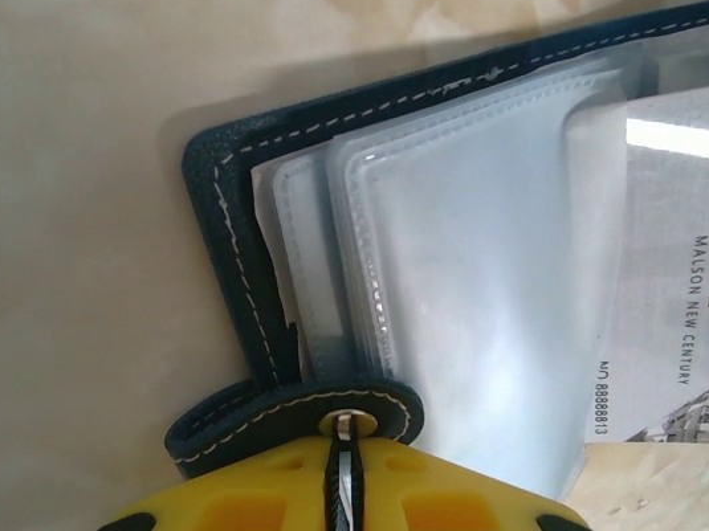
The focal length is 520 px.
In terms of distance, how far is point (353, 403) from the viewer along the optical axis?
0.08 m

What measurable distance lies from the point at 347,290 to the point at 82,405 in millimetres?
43

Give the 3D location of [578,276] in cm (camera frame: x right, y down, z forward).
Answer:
(4.1, 0.2, 9.7)

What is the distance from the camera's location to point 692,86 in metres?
0.08

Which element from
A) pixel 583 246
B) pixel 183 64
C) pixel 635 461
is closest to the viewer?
pixel 183 64

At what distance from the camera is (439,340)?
85 mm

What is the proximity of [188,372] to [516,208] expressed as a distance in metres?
0.06

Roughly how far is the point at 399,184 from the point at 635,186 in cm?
4.6

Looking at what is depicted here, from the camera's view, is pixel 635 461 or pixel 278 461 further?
pixel 635 461

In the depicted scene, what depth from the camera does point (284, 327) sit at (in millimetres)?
80

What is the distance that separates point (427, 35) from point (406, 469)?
6.5 centimetres

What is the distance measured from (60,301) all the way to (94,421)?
0.02m

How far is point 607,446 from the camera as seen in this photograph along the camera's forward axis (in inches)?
6.06

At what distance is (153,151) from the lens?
2.66 inches

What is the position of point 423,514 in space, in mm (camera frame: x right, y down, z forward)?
(9, 34, 70)

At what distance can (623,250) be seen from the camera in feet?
0.32

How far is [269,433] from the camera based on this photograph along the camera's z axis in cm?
8.1

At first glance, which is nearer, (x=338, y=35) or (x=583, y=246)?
(x=338, y=35)

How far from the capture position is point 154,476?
86 millimetres

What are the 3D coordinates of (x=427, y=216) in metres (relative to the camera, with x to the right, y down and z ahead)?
(0.010, -0.007, 0.075)

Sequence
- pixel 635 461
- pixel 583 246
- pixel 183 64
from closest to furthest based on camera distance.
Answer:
pixel 183 64
pixel 583 246
pixel 635 461

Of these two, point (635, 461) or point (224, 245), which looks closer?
point (224, 245)

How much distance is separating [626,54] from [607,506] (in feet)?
0.47
